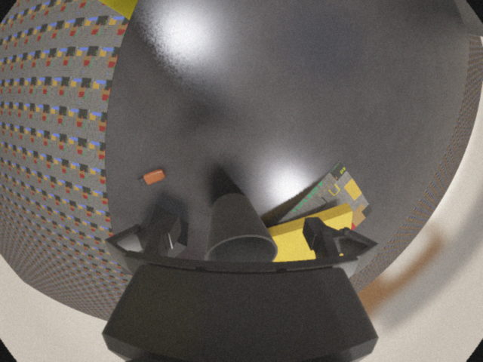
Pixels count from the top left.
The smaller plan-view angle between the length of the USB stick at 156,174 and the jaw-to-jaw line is 16°.
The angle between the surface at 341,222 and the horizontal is 11°.
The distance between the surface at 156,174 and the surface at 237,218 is 12.0 centimetres.
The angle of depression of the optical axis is 57°.
